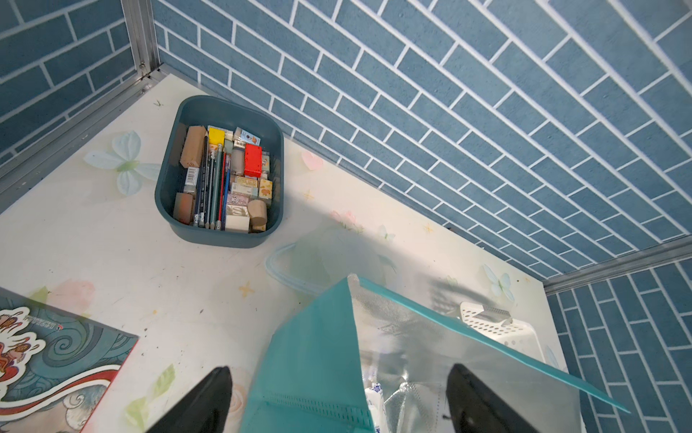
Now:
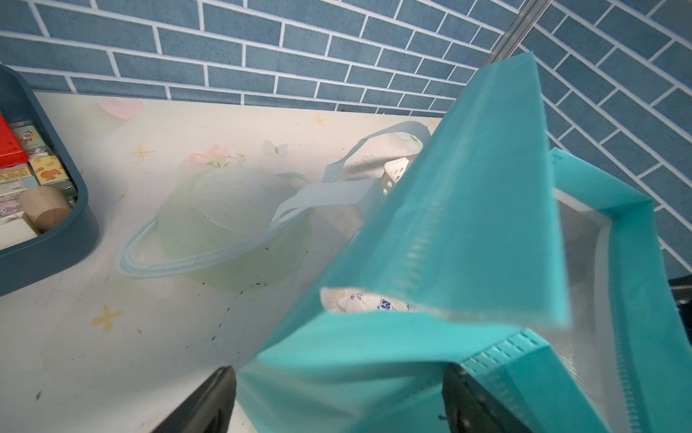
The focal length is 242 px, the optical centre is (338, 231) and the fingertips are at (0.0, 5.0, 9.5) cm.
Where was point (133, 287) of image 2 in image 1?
[265, 279]
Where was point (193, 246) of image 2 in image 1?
[305, 274]
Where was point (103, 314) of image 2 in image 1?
[245, 286]
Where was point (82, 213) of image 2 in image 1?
[273, 229]
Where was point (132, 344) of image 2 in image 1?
[249, 315]
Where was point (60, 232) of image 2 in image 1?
[260, 236]
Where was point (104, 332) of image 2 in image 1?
[241, 297]
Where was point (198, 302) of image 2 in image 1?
[291, 314]
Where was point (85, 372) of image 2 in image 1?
[223, 314]
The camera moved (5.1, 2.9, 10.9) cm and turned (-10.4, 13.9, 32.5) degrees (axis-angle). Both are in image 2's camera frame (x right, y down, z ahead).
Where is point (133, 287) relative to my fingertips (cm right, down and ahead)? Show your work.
Same point in image 1: (265, 279)
Lens distortion: small
Corrected for the turn = (265, 279) rotated by (10.4, -13.9, -32.5) degrees = (231, 289)
Shift in x = 231 - 133 = 98 px
Pixels from centre = 231 - 338 = -107 px
Depth = (focal length · move right - pixels from centre · move ahead) / shift = (242 · 5.1 - (-107) · 10.9) / 98 = (1234.2 - (-1166.3)) / 98 = 2400.5 / 98 = 24.5 cm
Right of the camera ≈ -20.7 cm
Down from the camera ≈ 5.2 cm
From the fingertips = (right, down, depth) - fingertips = (-20.7, 5.2, 24.5) - (0.0, 5.0, 9.5) = (-20.7, 0.2, 15.0) cm
If I closed now, would that point be between the fingertips? no
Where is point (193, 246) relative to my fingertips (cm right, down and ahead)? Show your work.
Same point in image 1: (305, 274)
Lens distortion: small
Corrected for the turn = (305, 274) rotated by (10.4, -13.9, -32.5) degrees = (264, 261)
Shift in x = 264 - 193 = 71 px
Pixels from centre = 264 - 338 = -74 px
Depth = (focal length · move right - pixels from centre · move ahead) / shift = (242 · 5.1 - (-74) · 10.9) / 71 = (1234.2 - (-806.6)) / 71 = 2040.8 / 71 = 28.7 cm
Right of the camera ≈ -17.2 cm
Down from the camera ≈ 1.6 cm
From the fingertips = (right, down, depth) - fingertips = (-17.2, 1.6, 28.7) - (0.0, 5.0, 9.5) = (-17.2, -3.4, 19.2) cm
If I closed now, would that point be between the fingertips? no
